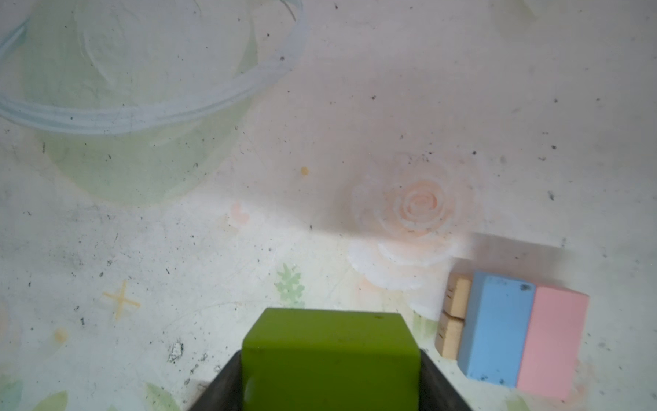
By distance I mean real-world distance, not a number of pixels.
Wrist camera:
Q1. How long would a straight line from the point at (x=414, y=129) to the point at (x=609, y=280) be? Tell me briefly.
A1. Straight-line distance, the point at (x=414, y=129) to the point at (x=609, y=280): 163mm.

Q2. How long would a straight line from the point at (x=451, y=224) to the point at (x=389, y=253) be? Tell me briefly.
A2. Straight-line distance, the point at (x=451, y=224) to the point at (x=389, y=253): 47mm.

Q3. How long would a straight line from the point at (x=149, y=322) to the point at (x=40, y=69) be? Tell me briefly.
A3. Straight-line distance, the point at (x=149, y=322) to the point at (x=40, y=69): 210mm.

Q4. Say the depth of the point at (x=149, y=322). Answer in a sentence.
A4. Along the camera's viewing axis, the point at (x=149, y=322) is 193mm out.

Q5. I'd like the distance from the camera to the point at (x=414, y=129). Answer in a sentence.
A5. The depth at the point at (x=414, y=129) is 179mm.

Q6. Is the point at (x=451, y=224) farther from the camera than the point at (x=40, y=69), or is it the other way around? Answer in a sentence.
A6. Of the pair the point at (x=451, y=224) and the point at (x=40, y=69), the one farther out is the point at (x=40, y=69).

